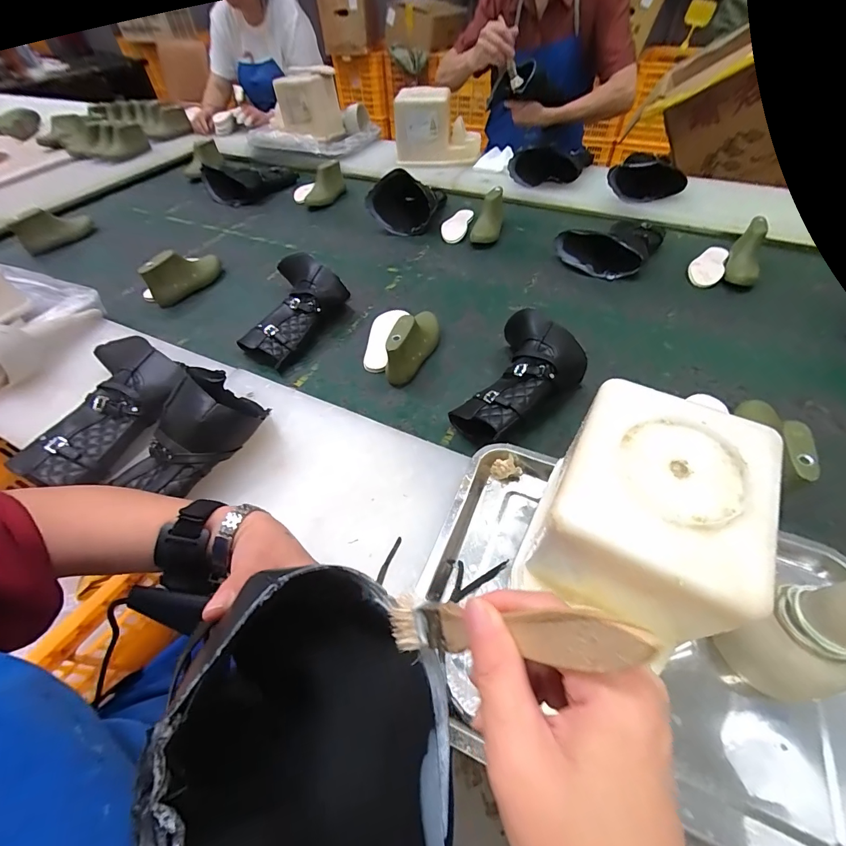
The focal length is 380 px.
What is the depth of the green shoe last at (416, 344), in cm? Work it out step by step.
Edge pixels: (435, 315), (386, 378)
Real size parallel to the image plane ≈ 13.6 cm
Apparent size = √((435 − 386)² + (378 − 315)²) = 80 px
Distance from the camera = focal length × real size ÷ apparent size = 380 × 13.6 ÷ 80 = 64.6 cm
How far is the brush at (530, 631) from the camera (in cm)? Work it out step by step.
Edge pixels: (389, 617), (658, 650)
Real size parallel to the image plane ≈ 11.6 cm
Apparent size = √((658 − 389)² + (650 − 617)²) = 271 px
Distance from the camera = focal length × real size ÷ apparent size = 380 × 11.6 ÷ 271 = 16.3 cm
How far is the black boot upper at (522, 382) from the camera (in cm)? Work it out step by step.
Edge pixels: (558, 323), (480, 446)
Real size parallel to the image plane ≈ 21.2 cm
Apparent size = √((558 − 480)² + (446 − 323)²) = 146 px
Distance from the camera = focal length × real size ÷ apparent size = 380 × 21.2 ÷ 146 = 55.2 cm
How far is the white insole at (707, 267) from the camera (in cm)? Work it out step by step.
Edge pixels: (686, 269), (725, 269)
Real size parallel to the image plane ≈ 8.2 cm
Apparent size = 725 − 686 = 39 px
Distance from the camera = focal length × real size ÷ apparent size = 380 × 8.2 ÷ 39 = 79.9 cm
